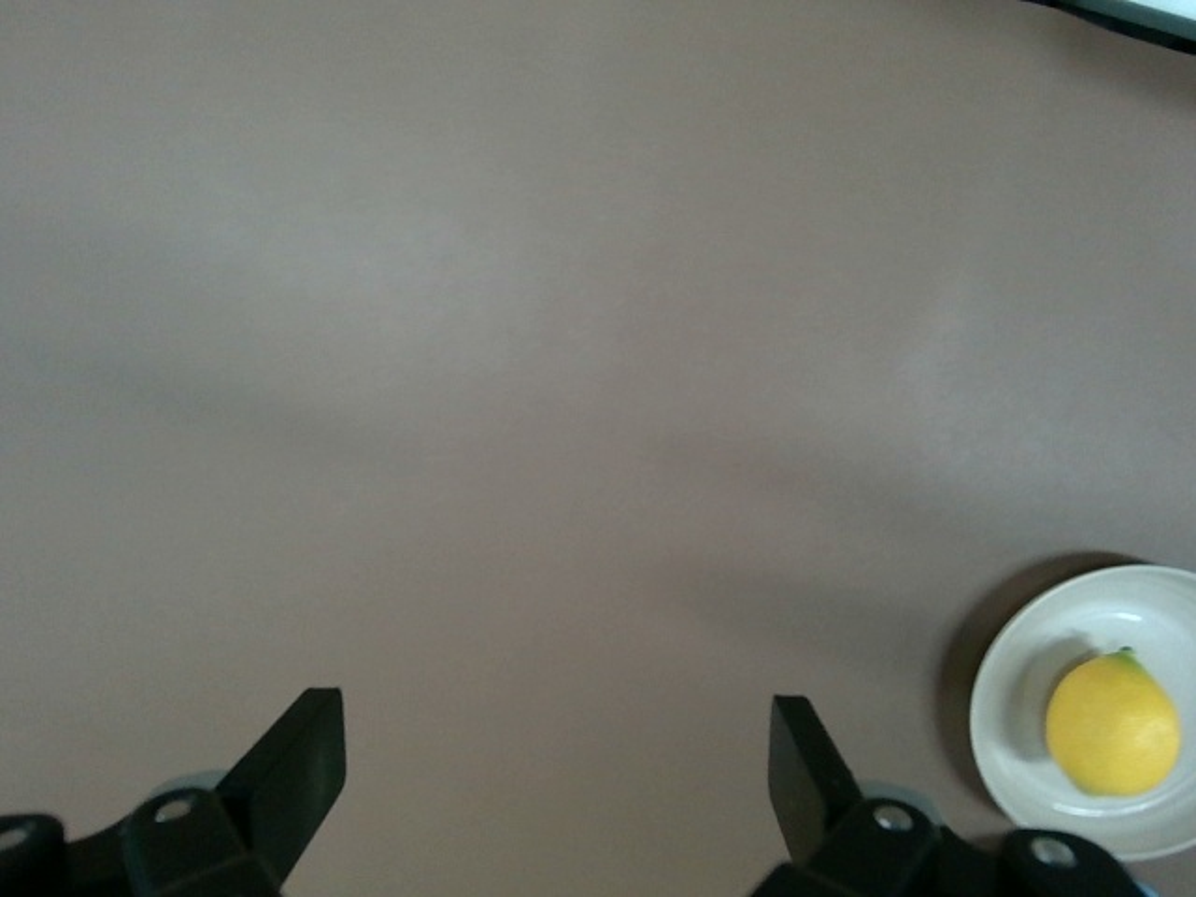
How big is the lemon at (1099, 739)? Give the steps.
Physical size ≈ 7.2 cm
Edges: (1064, 769), (1161, 689)
Apparent size = √((1161 - 1064)² + (769 - 689)²) = 126 px
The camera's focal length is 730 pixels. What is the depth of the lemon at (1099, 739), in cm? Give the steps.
Depth = focal length × physical size / apparent size = 730 × 7.2 / 126 = 41.7 cm
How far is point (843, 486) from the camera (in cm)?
46.8
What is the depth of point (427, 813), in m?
0.51
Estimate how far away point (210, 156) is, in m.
0.46
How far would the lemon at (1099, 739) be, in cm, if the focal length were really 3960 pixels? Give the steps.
Depth = focal length × physical size / apparent size = 3960 × 7.2 / 126 = 226.3 cm
